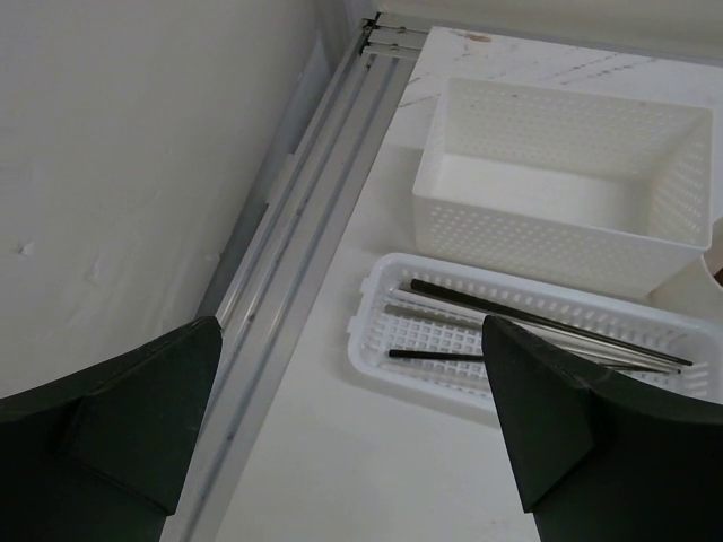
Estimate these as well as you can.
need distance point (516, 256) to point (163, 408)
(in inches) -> 12.2 inches
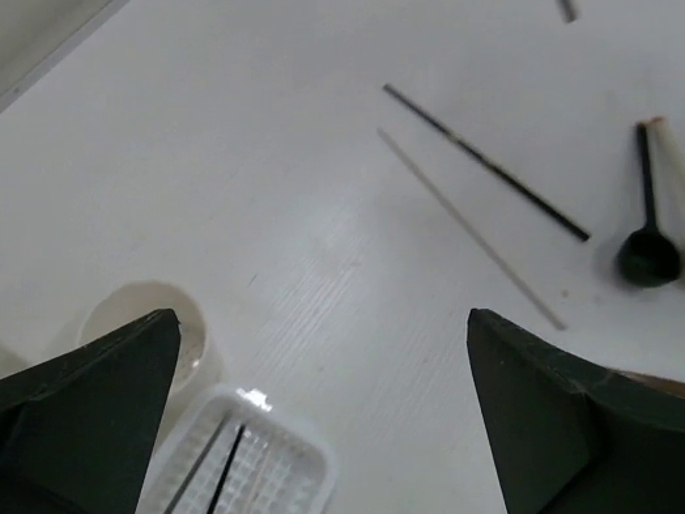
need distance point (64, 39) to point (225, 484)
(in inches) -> 16.8 inches
